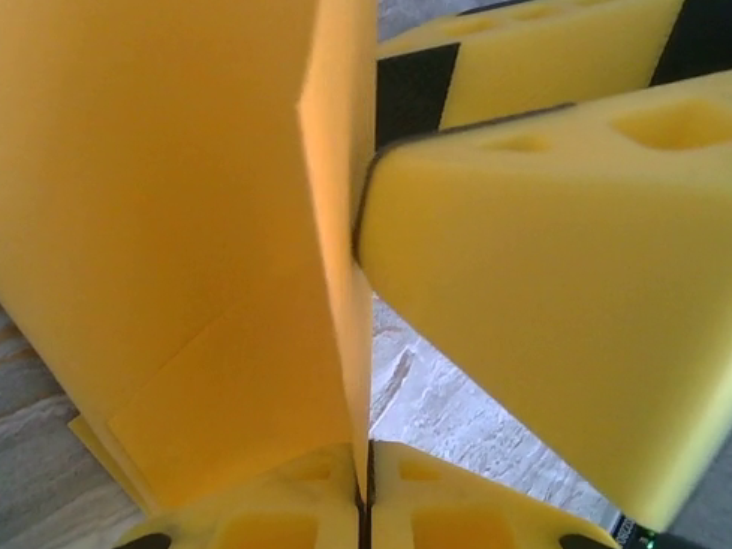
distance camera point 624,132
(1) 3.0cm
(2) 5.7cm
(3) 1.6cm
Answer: 2
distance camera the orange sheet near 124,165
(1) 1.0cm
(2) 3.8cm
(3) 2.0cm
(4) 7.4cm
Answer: 4
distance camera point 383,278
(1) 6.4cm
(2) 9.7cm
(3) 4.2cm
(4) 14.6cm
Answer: 1
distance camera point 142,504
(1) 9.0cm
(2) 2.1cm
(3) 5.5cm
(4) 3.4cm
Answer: 1
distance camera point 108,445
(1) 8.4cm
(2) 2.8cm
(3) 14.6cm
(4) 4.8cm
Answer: 1
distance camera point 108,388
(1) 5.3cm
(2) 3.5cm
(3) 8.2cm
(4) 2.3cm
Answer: 3
